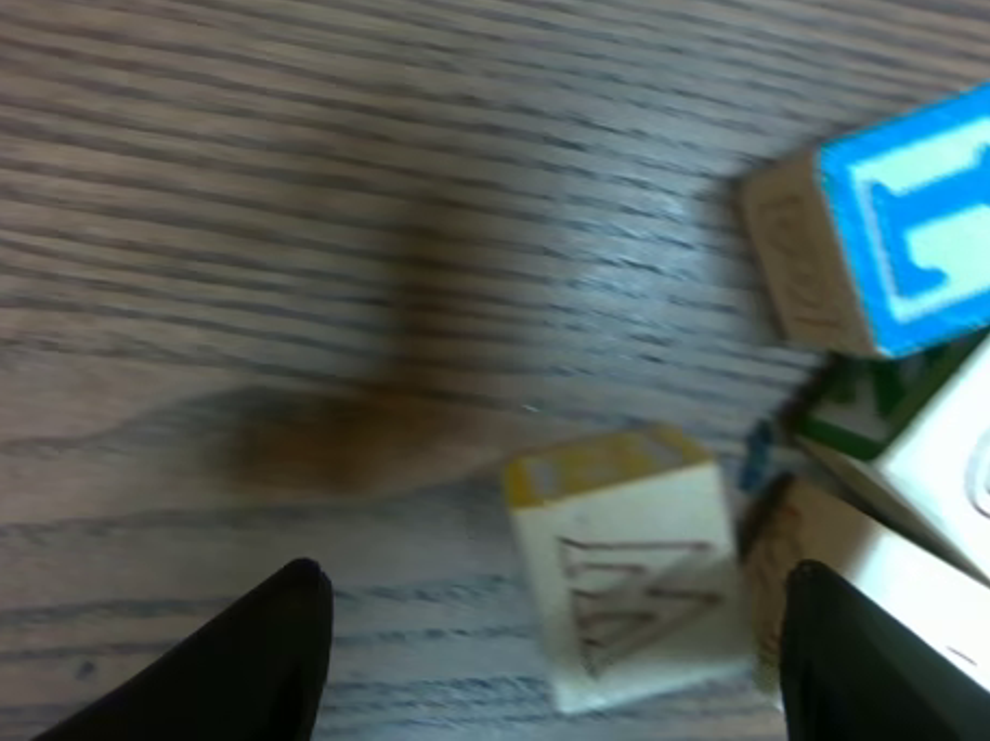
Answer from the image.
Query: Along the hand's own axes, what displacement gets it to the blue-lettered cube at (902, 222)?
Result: Right by 4.8 cm, up by 4.7 cm, forward by 2.1 cm
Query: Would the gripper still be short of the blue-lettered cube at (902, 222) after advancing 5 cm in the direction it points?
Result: No
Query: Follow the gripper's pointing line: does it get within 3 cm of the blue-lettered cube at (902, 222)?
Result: No
